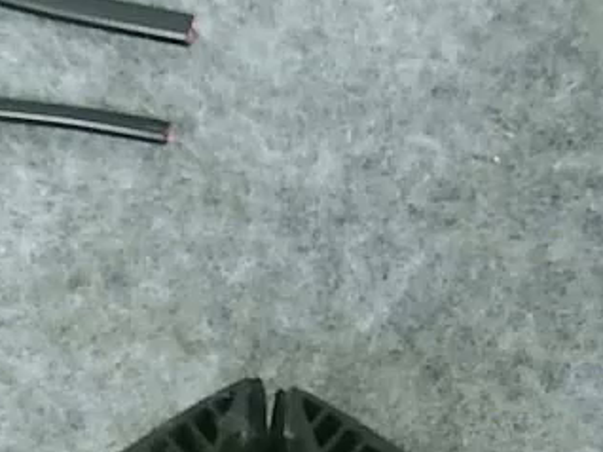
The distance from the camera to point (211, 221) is 14.8 cm.
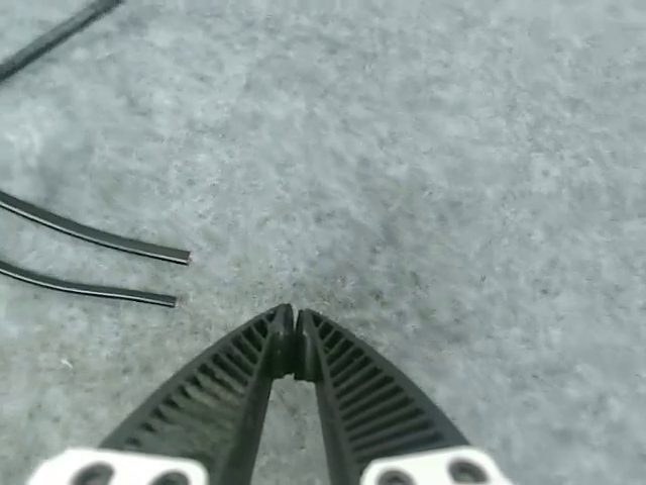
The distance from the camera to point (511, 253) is 21.0 cm.
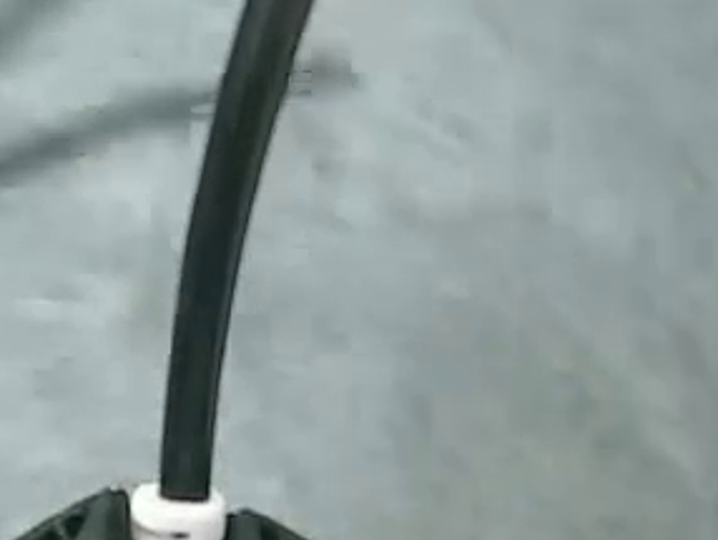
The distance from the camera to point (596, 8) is 26.6 cm.
